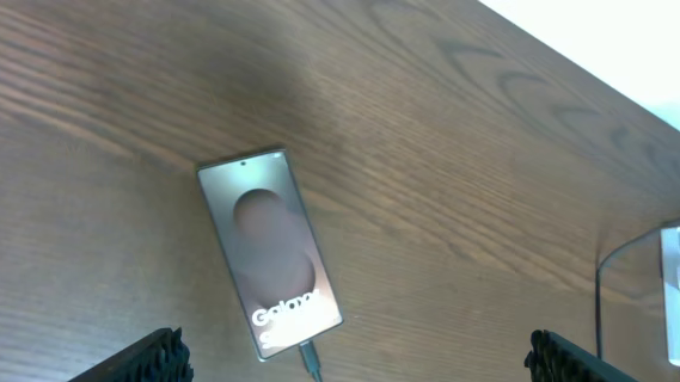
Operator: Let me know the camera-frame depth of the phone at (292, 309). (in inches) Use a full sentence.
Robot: Relative to the camera, the phone at (292, 309) sits at a depth of 12.7 in.
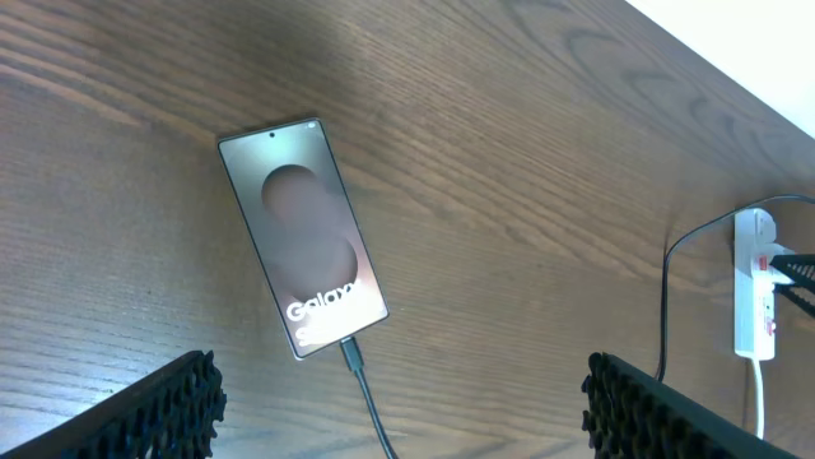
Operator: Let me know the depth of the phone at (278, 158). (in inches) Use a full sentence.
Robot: Relative to the camera, the phone at (278, 158) sits at a depth of 11.7 in.
